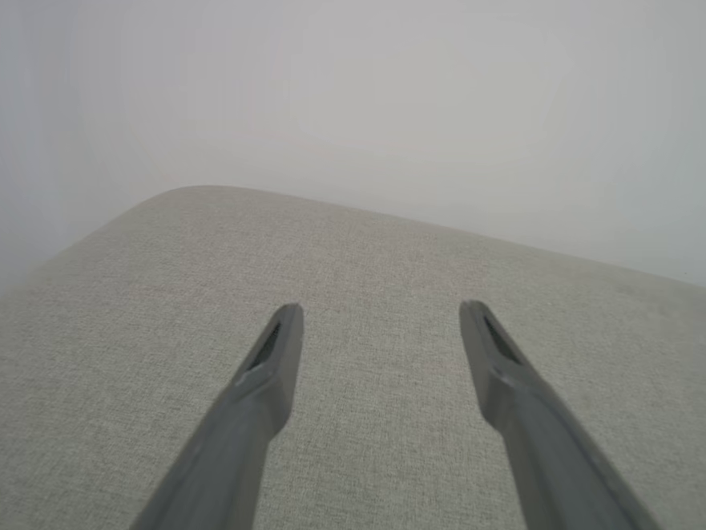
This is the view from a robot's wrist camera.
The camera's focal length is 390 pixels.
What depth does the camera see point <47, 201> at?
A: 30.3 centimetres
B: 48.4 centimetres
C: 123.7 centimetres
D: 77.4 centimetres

D

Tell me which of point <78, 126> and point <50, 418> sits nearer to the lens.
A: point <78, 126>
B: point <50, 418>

B

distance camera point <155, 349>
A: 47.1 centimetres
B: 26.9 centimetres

B

